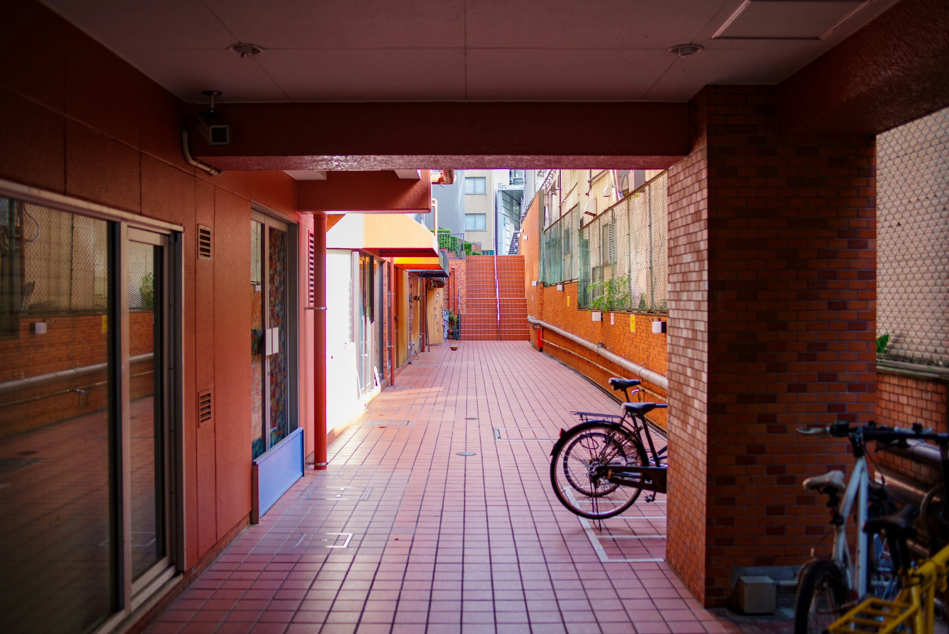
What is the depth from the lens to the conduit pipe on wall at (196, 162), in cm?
382.0
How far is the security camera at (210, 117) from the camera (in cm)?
377.5
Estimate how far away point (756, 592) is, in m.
3.445
